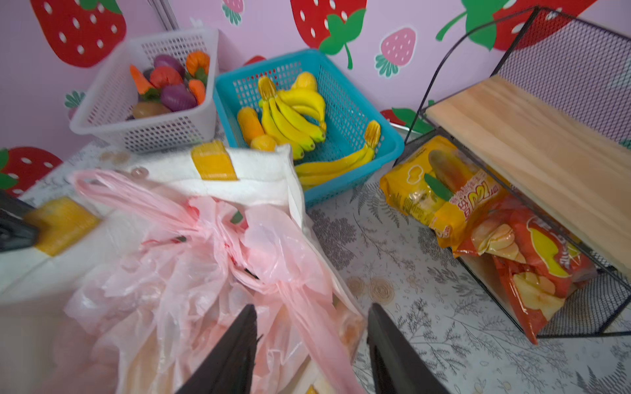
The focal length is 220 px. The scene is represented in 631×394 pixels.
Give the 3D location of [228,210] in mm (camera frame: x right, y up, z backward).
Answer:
(-85, -18, -226)

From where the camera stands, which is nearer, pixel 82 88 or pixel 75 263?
pixel 75 263

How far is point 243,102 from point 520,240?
547 mm

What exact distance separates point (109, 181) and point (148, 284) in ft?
0.320

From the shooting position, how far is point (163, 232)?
9.05 inches

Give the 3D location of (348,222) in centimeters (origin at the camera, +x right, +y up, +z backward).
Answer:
(6.8, -5.2, -40.7)

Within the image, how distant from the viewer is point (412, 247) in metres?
0.379

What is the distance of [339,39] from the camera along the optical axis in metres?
0.477

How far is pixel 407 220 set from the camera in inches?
15.98

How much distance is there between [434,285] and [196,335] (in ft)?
1.089

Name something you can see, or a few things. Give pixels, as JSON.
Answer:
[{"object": "twisted pink handle strip", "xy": [300, 304]}]

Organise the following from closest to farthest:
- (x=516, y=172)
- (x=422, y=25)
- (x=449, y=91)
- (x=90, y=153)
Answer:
1. (x=516, y=172)
2. (x=422, y=25)
3. (x=449, y=91)
4. (x=90, y=153)

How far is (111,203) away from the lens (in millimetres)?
198

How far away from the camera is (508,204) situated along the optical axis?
0.293 metres

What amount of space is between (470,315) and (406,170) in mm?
222

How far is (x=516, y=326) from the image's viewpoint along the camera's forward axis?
31.7 cm

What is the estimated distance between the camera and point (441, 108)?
1.015 ft

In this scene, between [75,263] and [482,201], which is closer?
[75,263]
